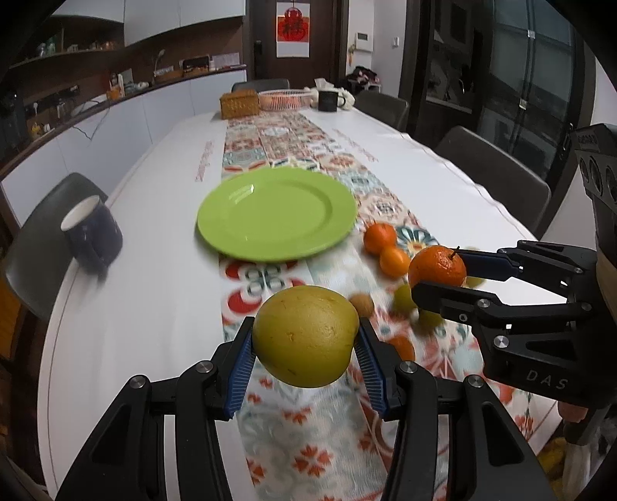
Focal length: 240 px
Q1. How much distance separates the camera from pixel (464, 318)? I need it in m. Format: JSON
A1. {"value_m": 0.099}

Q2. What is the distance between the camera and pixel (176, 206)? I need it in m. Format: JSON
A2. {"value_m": 0.355}

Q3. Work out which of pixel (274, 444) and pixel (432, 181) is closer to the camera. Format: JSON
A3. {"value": "pixel (274, 444)"}

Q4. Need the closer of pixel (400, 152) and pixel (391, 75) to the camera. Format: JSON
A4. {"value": "pixel (400, 152)"}

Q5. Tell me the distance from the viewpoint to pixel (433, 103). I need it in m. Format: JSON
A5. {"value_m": 1.590}

